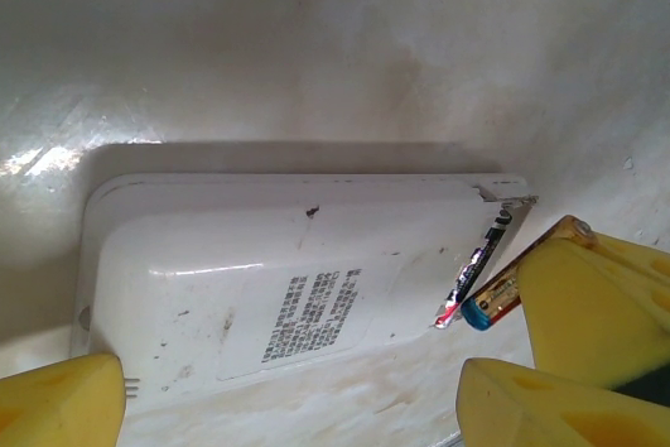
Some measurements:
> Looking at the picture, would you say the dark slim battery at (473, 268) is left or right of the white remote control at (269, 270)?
Right
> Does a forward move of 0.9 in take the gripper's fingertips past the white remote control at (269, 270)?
Yes
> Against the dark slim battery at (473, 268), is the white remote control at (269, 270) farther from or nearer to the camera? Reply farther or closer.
Closer
